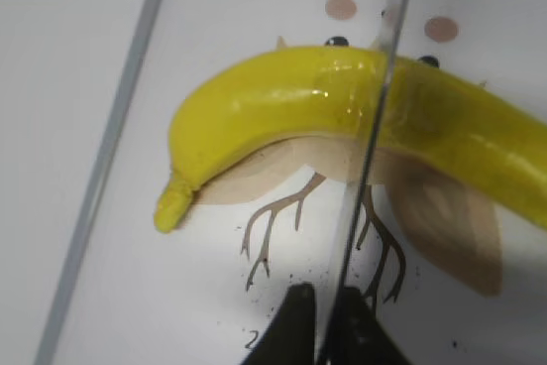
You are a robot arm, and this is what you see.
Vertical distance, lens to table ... 19.5 centimeters.
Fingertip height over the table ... 7.6 centimeters.
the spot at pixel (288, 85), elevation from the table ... 3.4 centimeters.
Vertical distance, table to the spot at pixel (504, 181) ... 2.5 centimeters.
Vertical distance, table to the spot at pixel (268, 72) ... 3.2 centimeters.
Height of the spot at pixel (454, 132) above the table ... 2.9 centimeters.
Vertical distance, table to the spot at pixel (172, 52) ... 0.0 centimeters.
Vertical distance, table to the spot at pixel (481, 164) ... 2.7 centimeters.
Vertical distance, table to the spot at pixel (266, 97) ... 3.4 centimeters.
